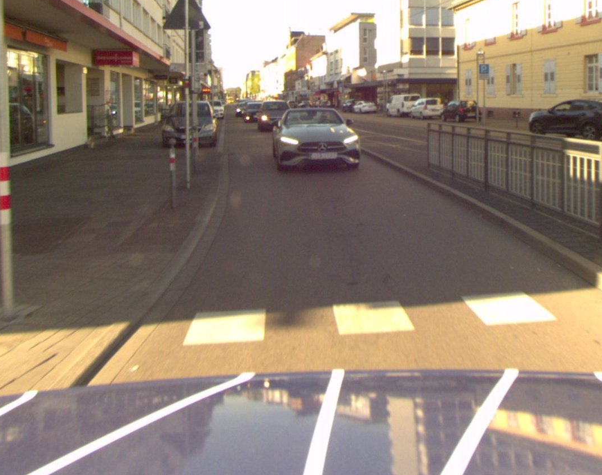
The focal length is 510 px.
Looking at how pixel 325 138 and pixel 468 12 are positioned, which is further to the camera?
pixel 468 12

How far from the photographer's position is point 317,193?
30.7 ft

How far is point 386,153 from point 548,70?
19420 millimetres

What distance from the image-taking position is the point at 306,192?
31.1 ft

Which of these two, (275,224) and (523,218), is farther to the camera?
(275,224)

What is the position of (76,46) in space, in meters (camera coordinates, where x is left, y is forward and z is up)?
(6.78, 15.24, 5.75)

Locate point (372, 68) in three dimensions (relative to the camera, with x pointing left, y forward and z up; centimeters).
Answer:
(-1065, 7047, 2406)

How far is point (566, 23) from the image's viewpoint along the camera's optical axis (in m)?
25.6

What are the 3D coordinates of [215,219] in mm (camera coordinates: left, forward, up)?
(1194, 7758, 296)

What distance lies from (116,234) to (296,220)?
2361mm

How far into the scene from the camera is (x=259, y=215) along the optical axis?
25.9 feet

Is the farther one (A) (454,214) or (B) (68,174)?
(B) (68,174)

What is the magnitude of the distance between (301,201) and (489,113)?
31.3 m

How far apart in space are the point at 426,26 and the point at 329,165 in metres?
46.6

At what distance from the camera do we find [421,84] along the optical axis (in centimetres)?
5863

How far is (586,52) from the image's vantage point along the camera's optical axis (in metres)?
24.5

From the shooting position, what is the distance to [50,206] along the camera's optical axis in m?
8.54

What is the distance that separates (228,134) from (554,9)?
20.0m

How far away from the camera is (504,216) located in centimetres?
668

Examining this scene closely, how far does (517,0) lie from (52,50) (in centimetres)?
2885

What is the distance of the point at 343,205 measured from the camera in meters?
8.29

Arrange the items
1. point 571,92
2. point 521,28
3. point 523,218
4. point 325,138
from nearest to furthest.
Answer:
point 523,218, point 325,138, point 571,92, point 521,28

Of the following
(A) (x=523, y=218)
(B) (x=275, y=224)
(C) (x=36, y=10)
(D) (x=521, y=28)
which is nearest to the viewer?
(A) (x=523, y=218)
